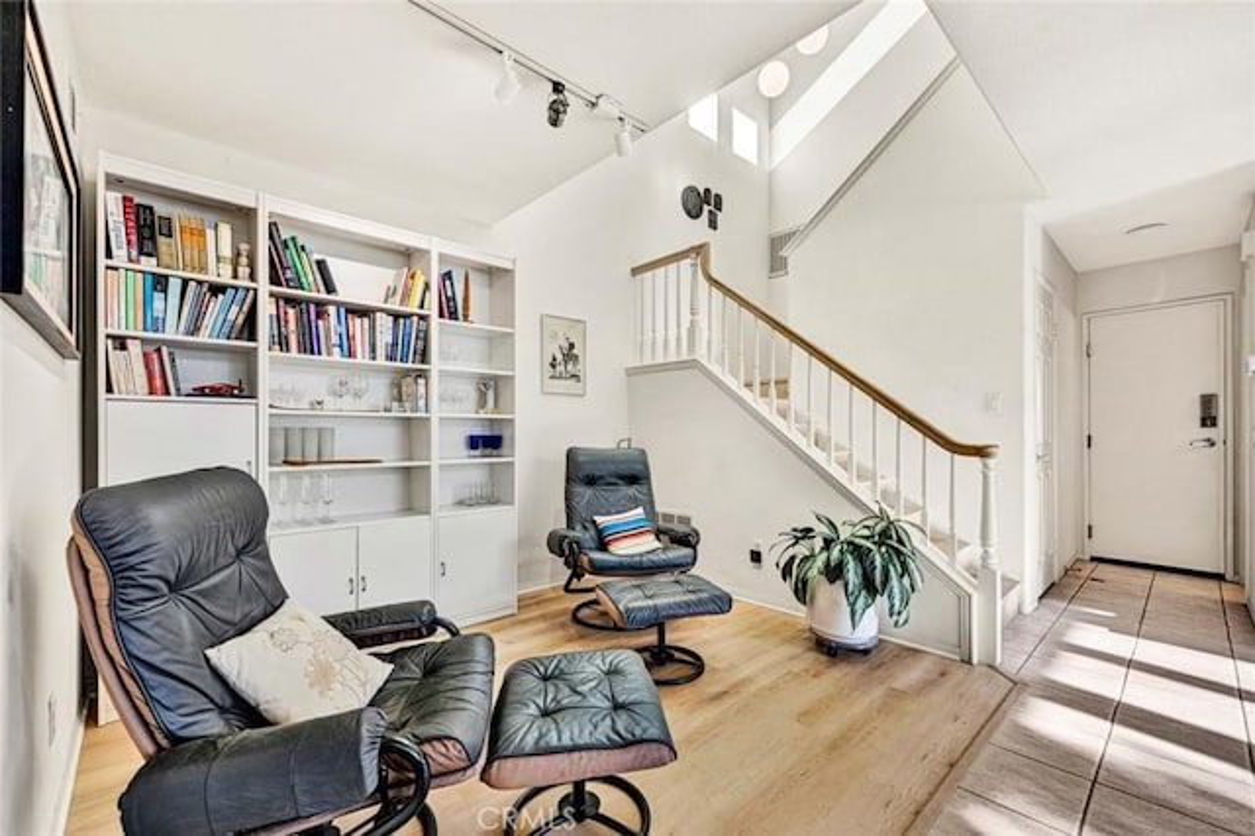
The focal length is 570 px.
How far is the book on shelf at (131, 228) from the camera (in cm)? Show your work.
Endpoints: (128, 194), (133, 263)
True size ≈ 28.6 cm
Size in the image = √((133 - 128)² + (263 - 194)²) = 69 px
Depth = focal length × true size / size in the image = 570 × 28.6 / 69 = 236.3 cm
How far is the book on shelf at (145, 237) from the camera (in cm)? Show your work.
Endpoints: (145, 203), (147, 263)
True size ≈ 25.7 cm
Size in the image = √((147 - 145)² + (263 - 203)²) = 60 px
Depth = focal length × true size / size in the image = 570 × 25.7 / 60 = 244.2 cm
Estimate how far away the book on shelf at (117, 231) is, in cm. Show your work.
Endpoints: (113, 192), (119, 261)
True size ≈ 28.5 cm
Size in the image = √((119 - 113)² + (261 - 192)²) = 69 px
Depth = focal length × true size / size in the image = 570 × 28.5 / 69 = 235.4 cm
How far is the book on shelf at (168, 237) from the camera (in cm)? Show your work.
Endpoints: (168, 213), (169, 269)
True size ≈ 24.2 cm
Size in the image = √((169 - 168)² + (269 - 213)²) = 56 px
Depth = focal length × true size / size in the image = 570 × 24.2 / 56 = 246.3 cm
